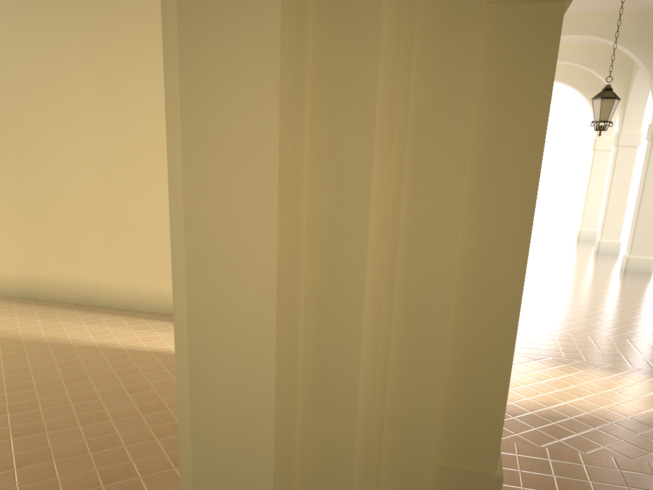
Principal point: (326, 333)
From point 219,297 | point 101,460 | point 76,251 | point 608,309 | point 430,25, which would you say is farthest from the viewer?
point 608,309

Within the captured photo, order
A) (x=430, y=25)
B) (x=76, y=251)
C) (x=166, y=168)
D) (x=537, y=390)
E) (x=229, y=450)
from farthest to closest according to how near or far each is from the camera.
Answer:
(x=76, y=251) → (x=166, y=168) → (x=537, y=390) → (x=430, y=25) → (x=229, y=450)

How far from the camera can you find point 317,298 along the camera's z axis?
7.56 feet

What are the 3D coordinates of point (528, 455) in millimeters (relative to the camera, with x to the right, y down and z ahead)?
(1949, 1165, 5376)

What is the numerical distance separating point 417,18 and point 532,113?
1.23 m

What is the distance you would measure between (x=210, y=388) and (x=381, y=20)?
4.83 feet

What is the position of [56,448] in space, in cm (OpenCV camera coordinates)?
(-248, 105, 514)

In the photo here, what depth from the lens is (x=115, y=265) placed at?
967 cm

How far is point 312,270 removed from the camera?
2278mm

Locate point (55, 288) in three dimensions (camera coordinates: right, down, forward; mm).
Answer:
(-4898, -822, 10104)

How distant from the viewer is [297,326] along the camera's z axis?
2.27 metres

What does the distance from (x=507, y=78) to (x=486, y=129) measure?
1.03ft

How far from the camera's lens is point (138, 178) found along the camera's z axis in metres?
9.12

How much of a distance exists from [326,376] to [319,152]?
35.8 inches

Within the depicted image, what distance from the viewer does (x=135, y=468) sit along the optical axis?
4858 mm

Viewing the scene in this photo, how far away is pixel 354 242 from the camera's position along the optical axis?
2.20 meters

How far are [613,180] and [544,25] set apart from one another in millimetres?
17917

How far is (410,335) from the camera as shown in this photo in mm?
3039

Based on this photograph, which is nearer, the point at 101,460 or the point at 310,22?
the point at 310,22

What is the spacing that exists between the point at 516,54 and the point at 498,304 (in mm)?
1566

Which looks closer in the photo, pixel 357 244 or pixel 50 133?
pixel 357 244

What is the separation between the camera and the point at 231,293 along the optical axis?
2.01 metres

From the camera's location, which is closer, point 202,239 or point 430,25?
point 202,239
